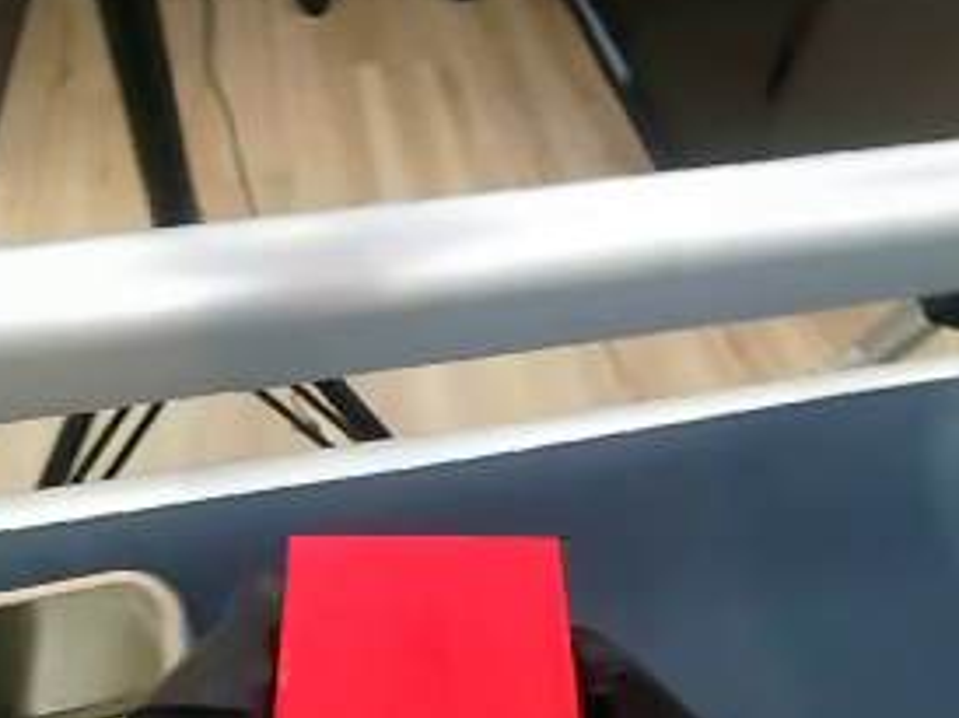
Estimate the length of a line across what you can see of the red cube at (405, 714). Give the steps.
Physical span ~ 4.0 cm
Edge pixels: (274, 714), (579, 714)
Span in the image = 579 - 274 = 305 px
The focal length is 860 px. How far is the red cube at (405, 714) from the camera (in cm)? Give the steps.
Depth = focal length * physical span / span in the image = 860 * 4.0 / 305 = 11.3 cm
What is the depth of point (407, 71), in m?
1.38
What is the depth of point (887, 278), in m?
0.23
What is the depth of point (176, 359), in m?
0.21
